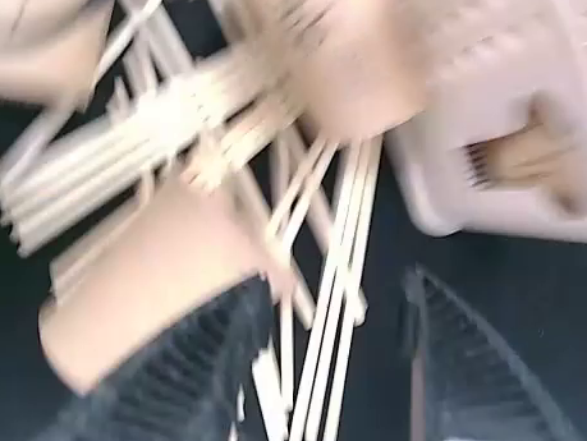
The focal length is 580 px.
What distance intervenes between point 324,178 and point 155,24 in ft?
0.37

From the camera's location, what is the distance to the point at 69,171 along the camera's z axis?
277 mm

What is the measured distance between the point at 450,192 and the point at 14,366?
22.0cm

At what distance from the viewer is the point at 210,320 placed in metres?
0.12

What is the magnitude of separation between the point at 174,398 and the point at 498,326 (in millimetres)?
272

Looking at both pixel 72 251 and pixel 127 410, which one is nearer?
pixel 127 410

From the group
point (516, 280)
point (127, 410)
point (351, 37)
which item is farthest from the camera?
point (516, 280)

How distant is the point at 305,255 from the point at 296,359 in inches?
2.14

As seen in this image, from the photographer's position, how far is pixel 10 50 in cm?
24.7

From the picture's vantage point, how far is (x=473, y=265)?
32.4 cm

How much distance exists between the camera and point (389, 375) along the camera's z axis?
314 millimetres

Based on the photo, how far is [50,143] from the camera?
27.5cm

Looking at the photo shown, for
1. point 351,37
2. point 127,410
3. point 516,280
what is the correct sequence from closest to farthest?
1. point 127,410
2. point 351,37
3. point 516,280

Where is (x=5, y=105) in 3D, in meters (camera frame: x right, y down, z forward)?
(-0.129, -0.052, 0.270)

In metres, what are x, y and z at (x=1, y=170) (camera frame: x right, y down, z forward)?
(-0.131, -0.023, 0.271)

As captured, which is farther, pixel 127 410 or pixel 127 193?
pixel 127 193

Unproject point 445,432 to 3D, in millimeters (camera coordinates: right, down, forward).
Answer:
(22, 31, 84)

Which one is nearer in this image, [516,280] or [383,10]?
[383,10]

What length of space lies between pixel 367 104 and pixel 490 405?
7.30 inches

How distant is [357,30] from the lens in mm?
241

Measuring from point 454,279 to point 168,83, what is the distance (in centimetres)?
18.6

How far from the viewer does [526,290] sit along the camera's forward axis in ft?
1.09

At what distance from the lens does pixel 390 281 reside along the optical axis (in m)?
0.31
